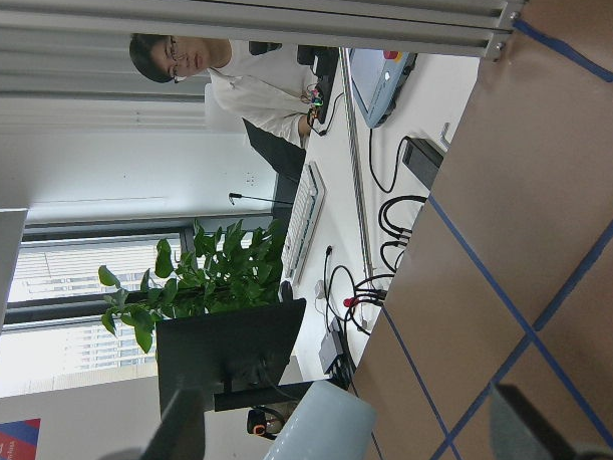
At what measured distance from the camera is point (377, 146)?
3.106ft

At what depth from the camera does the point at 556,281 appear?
455mm

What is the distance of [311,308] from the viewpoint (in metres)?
1.409

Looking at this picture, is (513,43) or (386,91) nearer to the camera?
(513,43)

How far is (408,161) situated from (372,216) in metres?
0.211

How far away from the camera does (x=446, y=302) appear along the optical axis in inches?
24.81

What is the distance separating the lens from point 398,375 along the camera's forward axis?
0.769 metres

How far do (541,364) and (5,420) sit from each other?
8.849 ft

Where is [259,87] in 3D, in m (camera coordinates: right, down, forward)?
(-0.161, -0.485, 1.592)

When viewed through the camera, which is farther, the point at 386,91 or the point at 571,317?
the point at 386,91

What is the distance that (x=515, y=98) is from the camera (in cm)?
48.9

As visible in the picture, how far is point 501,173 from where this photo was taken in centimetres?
51.7

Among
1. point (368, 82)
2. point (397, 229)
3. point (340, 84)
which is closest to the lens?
point (397, 229)

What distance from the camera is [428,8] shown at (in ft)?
1.447

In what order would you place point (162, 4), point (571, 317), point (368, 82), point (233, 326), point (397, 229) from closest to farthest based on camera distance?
point (162, 4)
point (571, 317)
point (397, 229)
point (368, 82)
point (233, 326)

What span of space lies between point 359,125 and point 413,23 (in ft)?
1.875

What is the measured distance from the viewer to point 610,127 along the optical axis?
1.282ft

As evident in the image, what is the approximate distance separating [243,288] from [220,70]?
68.04 inches

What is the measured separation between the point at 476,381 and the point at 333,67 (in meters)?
0.812

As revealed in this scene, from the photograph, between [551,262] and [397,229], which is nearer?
[551,262]

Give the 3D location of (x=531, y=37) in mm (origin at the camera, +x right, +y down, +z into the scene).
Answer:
(224, -191, 461)

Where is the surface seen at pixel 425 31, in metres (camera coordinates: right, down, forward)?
(0.117, -0.194, 0.456)

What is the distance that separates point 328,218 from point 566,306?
0.828 m
